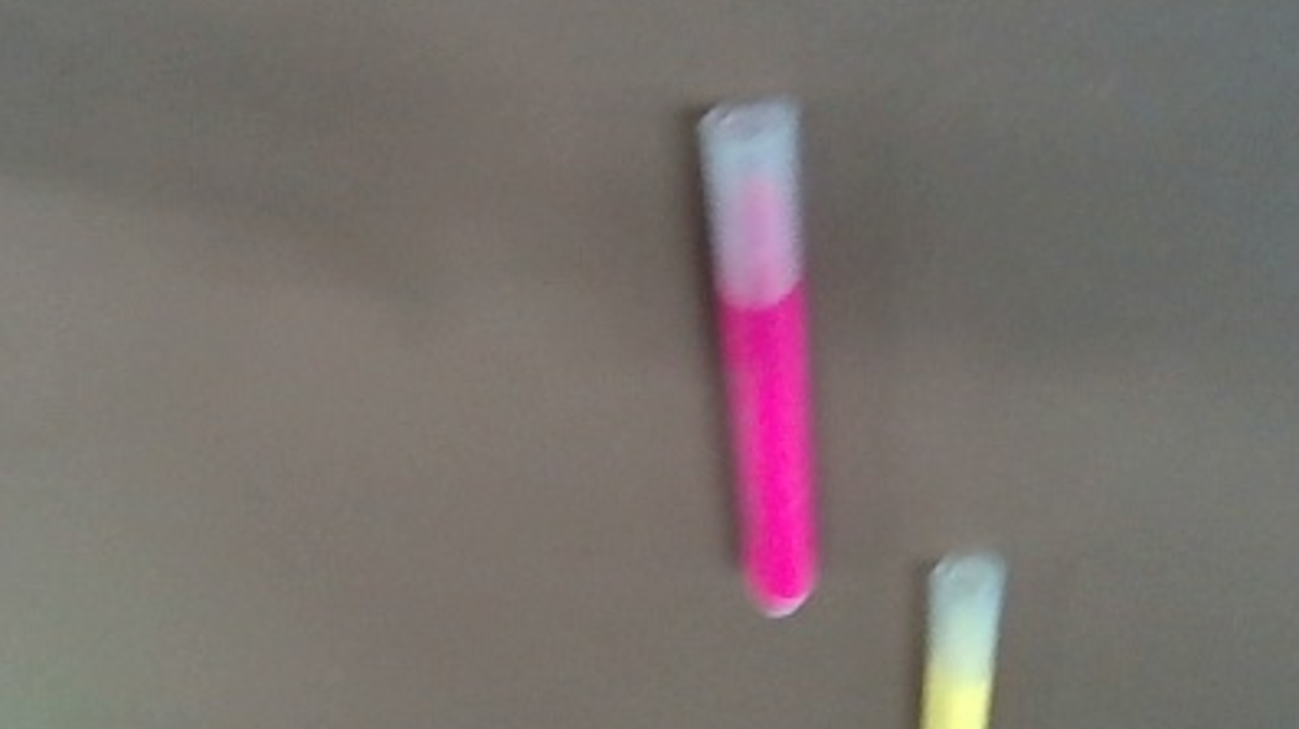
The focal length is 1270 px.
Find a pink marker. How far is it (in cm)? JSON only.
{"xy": [744, 142], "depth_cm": 22.1}
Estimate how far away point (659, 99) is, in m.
0.220
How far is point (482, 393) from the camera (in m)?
0.271
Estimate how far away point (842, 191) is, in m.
0.230
